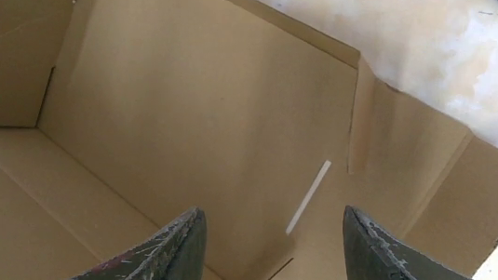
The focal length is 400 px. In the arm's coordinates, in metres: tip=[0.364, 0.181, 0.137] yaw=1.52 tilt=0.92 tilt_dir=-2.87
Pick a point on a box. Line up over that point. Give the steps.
Box: pixel (162, 100)
Going straight down, the gripper lands at: (346, 189)
Gap right in the picture ≈ -0.144 m
Gap up in the picture ≈ 0.063 m
Picture right, in the arm's axes = (cos(yaw), sin(yaw)) = (cos(1.52), sin(1.52)) = (0.051, 0.999)
Picture up, in the arm's axes = (-sin(yaw), cos(yaw)) = (-0.999, 0.051)
Move = gap right · picture right + gap up · picture up = -0.144 · (0.051, 0.999) + 0.063 · (-0.999, 0.051) = (-0.070, -0.141) m
New position = tip + move = (0.364, 0.181) + (-0.070, -0.141) = (0.294, 0.040) m
Distance to move = √((-0.070)² + (-0.141)²) = 0.157 m
Lined up to begin with (within 0.02 m)? 0.157 ≥ 0.02, so no
